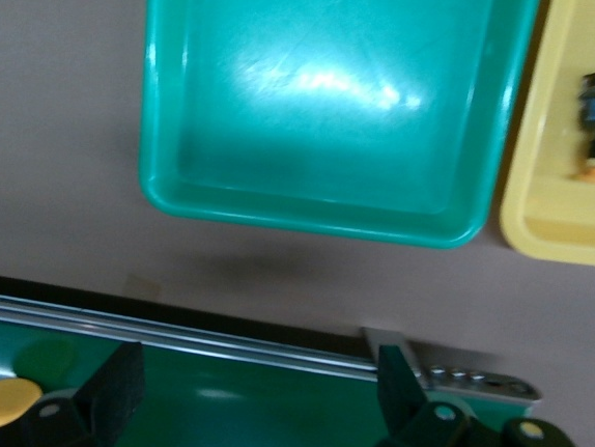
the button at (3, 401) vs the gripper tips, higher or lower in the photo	lower
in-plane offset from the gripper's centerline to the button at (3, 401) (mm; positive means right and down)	(-178, +79)
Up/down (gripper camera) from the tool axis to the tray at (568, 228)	up
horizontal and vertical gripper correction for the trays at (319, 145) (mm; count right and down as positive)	(+34, -91)
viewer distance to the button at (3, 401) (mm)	263
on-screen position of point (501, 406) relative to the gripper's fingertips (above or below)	below
